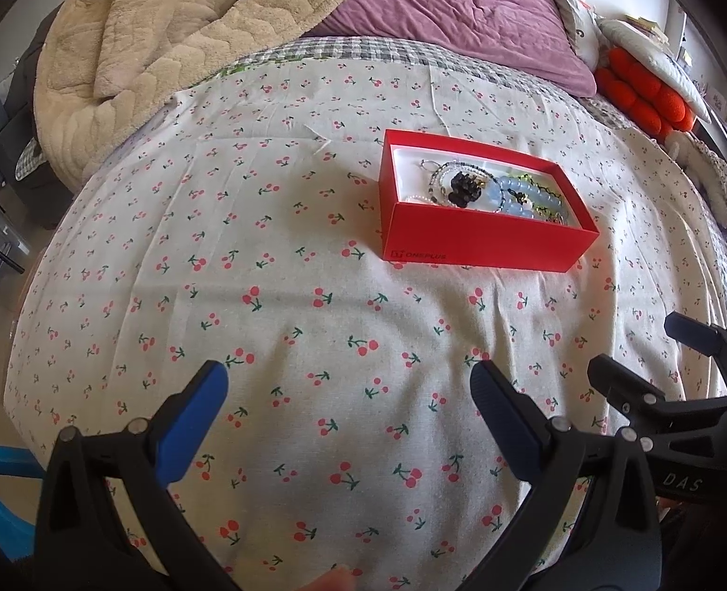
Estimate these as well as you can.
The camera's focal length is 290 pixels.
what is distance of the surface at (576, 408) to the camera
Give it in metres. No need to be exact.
0.16 m
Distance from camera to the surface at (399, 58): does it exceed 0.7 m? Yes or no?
no
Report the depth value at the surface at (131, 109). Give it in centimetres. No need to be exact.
30 cm
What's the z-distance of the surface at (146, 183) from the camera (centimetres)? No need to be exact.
25 cm
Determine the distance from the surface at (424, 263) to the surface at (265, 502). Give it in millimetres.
193 mm
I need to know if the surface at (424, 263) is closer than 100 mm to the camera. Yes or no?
no
